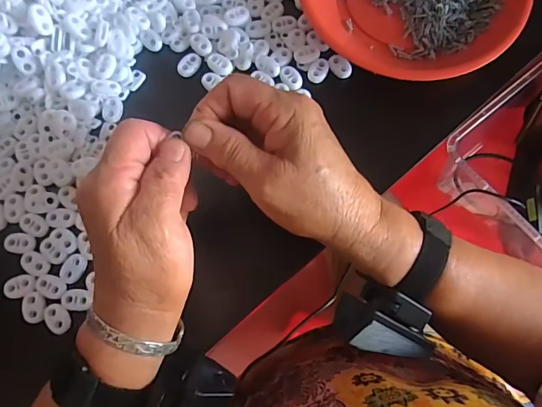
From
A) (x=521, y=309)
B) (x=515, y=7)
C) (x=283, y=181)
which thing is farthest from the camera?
(x=515, y=7)

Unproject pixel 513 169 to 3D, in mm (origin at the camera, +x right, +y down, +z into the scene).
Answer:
(362, -50, 596)

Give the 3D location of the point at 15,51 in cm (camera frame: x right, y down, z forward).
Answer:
(-20.1, -12.1, 34.8)

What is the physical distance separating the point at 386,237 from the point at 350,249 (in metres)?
0.023

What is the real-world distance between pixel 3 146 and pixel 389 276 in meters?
0.317

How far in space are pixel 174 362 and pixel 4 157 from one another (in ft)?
0.732

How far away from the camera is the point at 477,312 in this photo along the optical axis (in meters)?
0.252

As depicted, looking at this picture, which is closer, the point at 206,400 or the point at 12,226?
the point at 206,400

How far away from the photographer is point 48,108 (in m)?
0.350

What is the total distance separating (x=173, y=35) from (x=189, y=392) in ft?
0.941

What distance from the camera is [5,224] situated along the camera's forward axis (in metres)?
0.335

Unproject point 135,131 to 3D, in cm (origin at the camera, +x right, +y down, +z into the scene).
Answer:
(-7.3, -3.9, 23.4)

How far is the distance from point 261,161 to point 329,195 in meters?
0.042

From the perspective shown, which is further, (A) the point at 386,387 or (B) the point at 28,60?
(B) the point at 28,60

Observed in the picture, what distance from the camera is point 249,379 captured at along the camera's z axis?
1.297 feet

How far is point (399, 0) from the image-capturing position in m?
0.364

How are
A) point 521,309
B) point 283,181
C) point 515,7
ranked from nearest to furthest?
point 283,181, point 521,309, point 515,7

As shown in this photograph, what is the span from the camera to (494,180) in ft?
2.014

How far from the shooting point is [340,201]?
23.6 cm

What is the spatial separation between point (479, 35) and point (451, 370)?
28.4 cm

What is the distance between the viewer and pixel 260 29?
368 millimetres

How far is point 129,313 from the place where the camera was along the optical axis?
0.225 m
